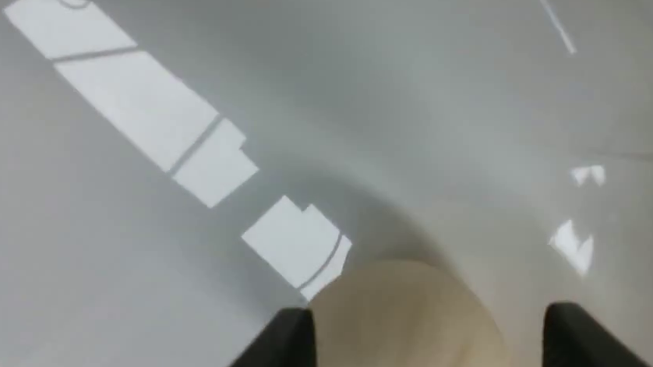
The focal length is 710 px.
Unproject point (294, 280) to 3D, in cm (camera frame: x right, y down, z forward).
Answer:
(-0.8, 2.5, 18.8)

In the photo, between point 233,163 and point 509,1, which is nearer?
point 509,1

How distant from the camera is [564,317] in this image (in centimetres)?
10.5

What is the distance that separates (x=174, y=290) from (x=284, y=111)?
66mm

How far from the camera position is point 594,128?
0.142m

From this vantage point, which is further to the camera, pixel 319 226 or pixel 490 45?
pixel 319 226

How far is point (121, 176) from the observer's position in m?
0.197

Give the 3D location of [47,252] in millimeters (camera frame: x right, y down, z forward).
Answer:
(-81, 20, 216)

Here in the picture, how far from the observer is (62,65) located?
190 millimetres

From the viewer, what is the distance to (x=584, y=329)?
0.100 m

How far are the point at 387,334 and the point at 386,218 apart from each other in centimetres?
4.0

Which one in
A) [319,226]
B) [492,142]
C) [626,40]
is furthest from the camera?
[319,226]

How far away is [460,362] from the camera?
0.451 ft

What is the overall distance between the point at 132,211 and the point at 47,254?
0.114 ft

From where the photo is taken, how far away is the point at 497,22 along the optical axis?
0.468 ft

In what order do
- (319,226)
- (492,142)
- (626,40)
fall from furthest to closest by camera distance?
(319,226)
(492,142)
(626,40)

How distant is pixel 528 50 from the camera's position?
142mm

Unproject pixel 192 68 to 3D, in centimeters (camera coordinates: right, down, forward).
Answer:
(-3.2, -2.8, 17.7)

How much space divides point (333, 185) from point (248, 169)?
0.023 meters

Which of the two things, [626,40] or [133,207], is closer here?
[626,40]

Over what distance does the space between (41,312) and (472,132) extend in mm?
147

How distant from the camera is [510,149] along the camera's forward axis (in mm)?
152

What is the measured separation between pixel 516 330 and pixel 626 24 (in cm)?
7.7
